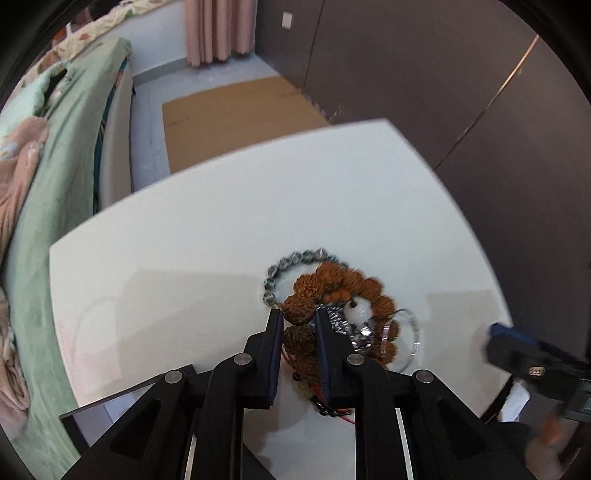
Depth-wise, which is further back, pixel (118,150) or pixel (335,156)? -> Pixel (118,150) is the more distant one.
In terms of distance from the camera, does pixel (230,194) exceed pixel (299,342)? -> Yes
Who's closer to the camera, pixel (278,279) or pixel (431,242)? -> It's pixel (278,279).
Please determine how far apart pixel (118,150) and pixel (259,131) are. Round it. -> roughly 54 centimetres
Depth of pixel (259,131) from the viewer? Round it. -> That's 80 centimetres.
